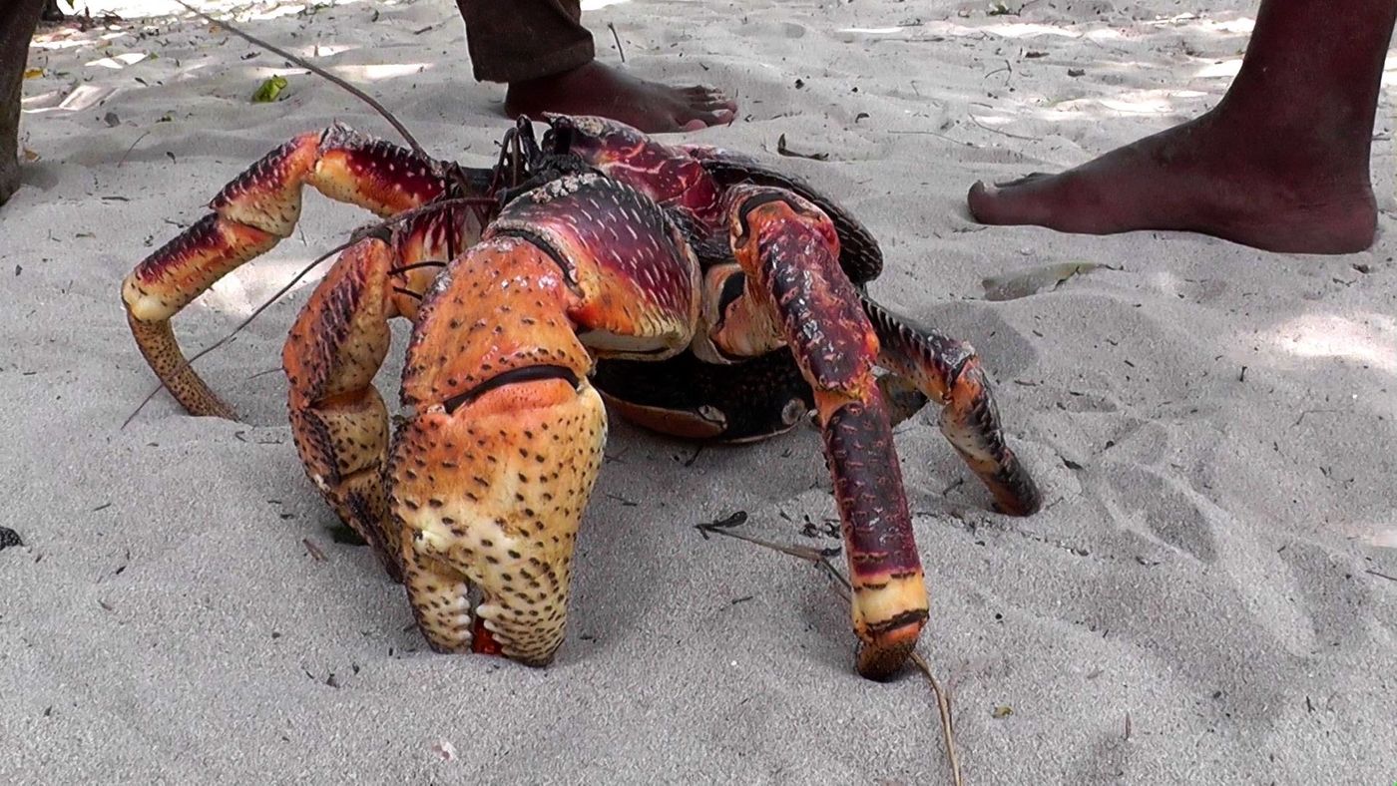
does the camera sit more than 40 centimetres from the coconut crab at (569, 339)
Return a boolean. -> True
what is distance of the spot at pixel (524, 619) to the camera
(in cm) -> Somewhere near 69.8 centimetres.
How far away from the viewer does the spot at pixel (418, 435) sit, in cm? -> Depth: 66.1 centimetres.
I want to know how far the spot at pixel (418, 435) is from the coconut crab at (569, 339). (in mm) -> roughly 75 millimetres
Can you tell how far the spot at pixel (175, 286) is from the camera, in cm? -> It's 91.0 centimetres away.
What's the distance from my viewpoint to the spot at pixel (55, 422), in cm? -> Close to 91.0 centimetres.
